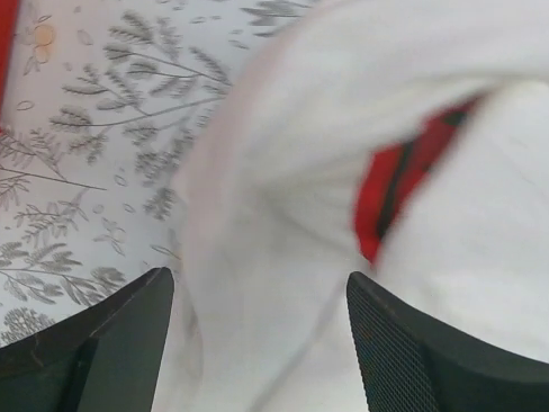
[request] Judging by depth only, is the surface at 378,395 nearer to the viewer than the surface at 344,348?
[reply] yes
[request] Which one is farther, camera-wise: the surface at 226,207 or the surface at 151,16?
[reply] surface at 151,16
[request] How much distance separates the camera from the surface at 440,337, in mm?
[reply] 89
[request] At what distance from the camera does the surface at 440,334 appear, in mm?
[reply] 91
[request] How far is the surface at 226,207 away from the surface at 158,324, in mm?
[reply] 68
